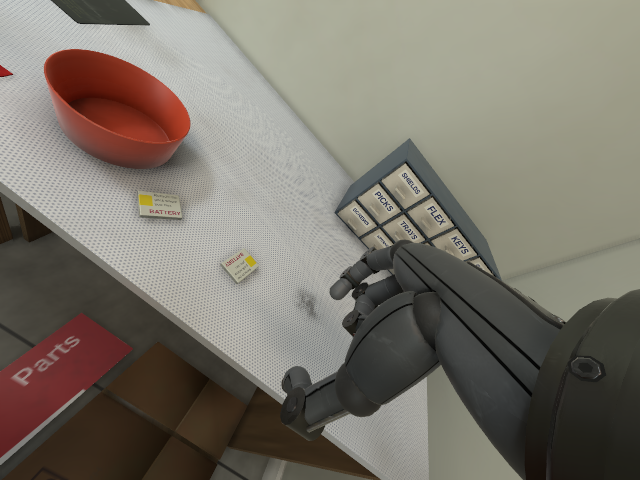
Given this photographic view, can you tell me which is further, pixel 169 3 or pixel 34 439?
pixel 34 439

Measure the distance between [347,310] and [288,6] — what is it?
2.337 feet

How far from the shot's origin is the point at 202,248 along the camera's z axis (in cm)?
31.7

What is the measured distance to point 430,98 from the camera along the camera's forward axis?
57.0 cm

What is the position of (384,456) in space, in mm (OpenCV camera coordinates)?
(98, 330, 359)

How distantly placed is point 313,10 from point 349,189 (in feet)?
1.387

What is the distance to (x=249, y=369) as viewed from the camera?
287 mm

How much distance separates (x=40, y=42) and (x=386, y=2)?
0.596m

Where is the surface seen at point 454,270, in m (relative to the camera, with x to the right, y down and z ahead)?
(0.045, 0.010, 0.078)

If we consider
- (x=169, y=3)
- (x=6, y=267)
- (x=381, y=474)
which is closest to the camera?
(x=381, y=474)

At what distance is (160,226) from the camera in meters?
0.294

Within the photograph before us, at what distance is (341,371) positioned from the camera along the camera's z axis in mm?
89

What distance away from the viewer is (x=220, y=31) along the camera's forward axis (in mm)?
618

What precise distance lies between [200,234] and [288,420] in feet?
0.946

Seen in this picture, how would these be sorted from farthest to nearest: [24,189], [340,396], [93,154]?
1. [93,154]
2. [24,189]
3. [340,396]

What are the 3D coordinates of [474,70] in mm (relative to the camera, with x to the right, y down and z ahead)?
(340, -373, 517)

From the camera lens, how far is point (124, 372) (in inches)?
29.45

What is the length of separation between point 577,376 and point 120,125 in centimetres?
45.1

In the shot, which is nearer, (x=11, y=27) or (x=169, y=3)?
(x=11, y=27)

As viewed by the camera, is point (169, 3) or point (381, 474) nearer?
point (381, 474)

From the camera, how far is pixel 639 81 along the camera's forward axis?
0.451 meters

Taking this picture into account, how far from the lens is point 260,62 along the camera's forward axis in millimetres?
647

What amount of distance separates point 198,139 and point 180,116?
65 millimetres
